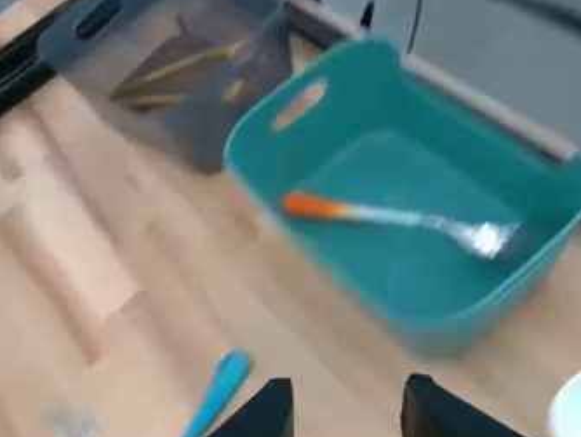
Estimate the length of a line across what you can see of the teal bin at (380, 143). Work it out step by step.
Physical size ≈ 13.9 cm
Edge pixels: (328, 269), (469, 110)
Apparent size = √((469 − 328)² + (269 − 110)²) = 213 px
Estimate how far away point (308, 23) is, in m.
0.505
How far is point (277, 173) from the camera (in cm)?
41.2
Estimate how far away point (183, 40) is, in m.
0.552
